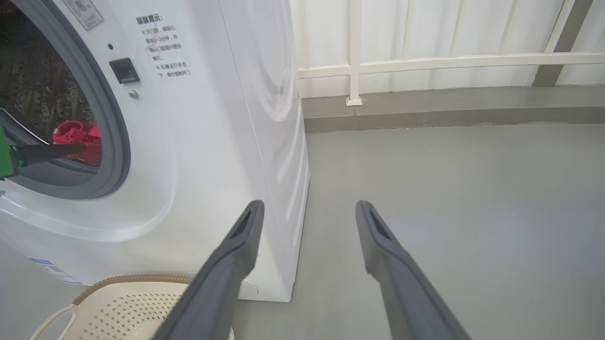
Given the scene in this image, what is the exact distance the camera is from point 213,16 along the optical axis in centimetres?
18.3

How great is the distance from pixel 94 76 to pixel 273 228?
264 mm

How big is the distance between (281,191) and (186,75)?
23.4 cm

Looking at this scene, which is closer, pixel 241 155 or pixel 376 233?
pixel 376 233

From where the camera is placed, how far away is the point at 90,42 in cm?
19.6

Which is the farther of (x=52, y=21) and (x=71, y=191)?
(x=71, y=191)

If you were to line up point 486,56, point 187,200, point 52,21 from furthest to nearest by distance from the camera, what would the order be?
point 486,56, point 187,200, point 52,21

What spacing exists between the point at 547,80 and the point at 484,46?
376 mm

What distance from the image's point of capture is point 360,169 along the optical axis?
0.763 meters

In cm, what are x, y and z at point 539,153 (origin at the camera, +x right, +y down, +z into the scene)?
(77.3, -5.4, 72.0)

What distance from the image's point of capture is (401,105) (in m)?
0.928

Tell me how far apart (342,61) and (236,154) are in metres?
0.801

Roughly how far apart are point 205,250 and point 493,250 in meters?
0.578

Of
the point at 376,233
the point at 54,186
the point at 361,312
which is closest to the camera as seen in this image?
the point at 376,233

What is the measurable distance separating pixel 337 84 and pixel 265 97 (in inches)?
28.67

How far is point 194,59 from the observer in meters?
0.177

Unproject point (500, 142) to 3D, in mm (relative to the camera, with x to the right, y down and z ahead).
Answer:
(697, -96, 790)

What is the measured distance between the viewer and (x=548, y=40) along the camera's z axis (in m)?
0.798

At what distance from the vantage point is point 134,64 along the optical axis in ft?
0.664

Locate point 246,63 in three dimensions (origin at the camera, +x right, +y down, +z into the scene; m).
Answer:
(-0.058, -0.113, 0.245)

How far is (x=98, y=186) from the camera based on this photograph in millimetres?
313

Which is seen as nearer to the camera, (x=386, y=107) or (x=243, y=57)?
(x=243, y=57)

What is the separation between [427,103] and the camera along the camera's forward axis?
3.019 ft
